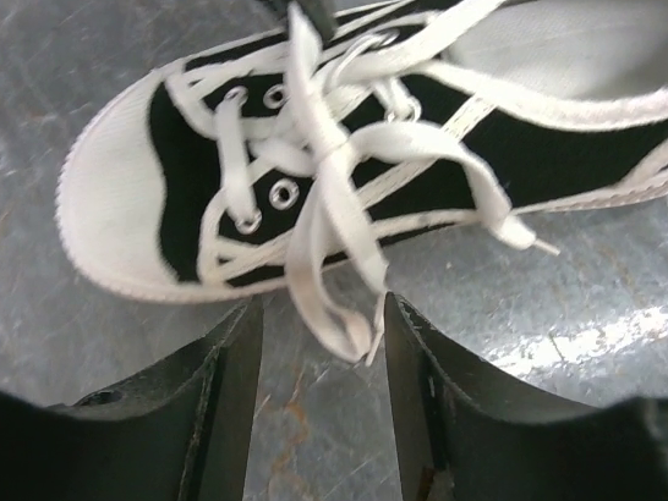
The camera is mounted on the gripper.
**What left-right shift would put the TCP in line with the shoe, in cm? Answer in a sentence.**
The off-center distance of the shoe from the gripper centerline is 8.4 cm to the right.

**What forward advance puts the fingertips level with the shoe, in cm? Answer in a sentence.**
The approach-axis offset between the TCP and the shoe is 6.2 cm.

